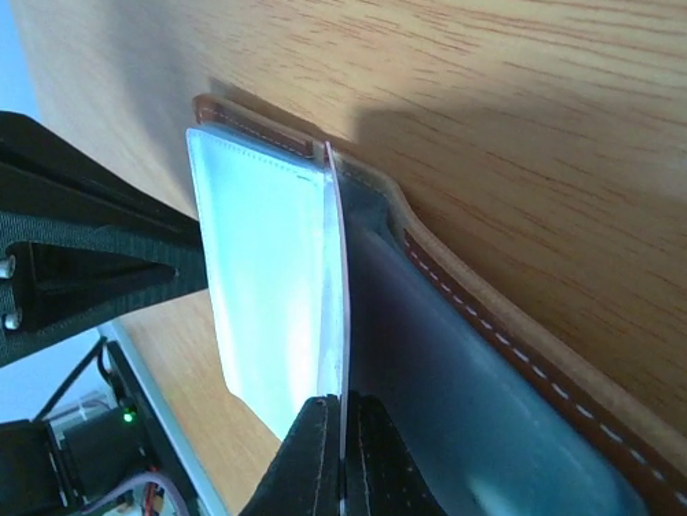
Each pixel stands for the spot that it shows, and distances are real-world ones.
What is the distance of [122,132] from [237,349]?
0.493 feet

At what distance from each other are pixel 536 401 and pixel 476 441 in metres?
0.015

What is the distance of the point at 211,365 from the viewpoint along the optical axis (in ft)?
0.841

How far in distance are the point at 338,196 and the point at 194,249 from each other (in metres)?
0.081

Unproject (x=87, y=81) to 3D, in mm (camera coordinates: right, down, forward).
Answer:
(-144, -99, 295)

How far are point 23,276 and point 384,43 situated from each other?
0.429 ft

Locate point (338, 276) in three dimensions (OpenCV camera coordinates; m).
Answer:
(-0.001, 0.004, 0.107)

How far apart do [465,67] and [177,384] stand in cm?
31.7

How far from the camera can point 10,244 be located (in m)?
0.143

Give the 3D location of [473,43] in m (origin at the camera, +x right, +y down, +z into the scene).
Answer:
(0.018, -0.030, 0.075)

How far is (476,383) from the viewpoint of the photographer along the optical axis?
0.289 ft

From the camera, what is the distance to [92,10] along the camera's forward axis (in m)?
0.240

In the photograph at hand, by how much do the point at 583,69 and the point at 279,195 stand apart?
2.88 inches

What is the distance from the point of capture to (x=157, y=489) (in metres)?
0.461

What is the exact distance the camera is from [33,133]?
0.162 m

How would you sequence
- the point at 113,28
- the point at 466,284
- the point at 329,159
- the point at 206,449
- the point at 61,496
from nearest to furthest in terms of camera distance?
the point at 466,284
the point at 329,159
the point at 113,28
the point at 206,449
the point at 61,496

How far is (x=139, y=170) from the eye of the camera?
10.16 inches

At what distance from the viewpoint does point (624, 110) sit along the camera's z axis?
0.061 m

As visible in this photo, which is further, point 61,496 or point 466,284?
point 61,496

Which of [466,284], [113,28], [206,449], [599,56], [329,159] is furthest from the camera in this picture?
[206,449]

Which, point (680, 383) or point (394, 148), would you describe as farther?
point (394, 148)

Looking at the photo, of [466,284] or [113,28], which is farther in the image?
[113,28]

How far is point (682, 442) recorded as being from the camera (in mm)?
68
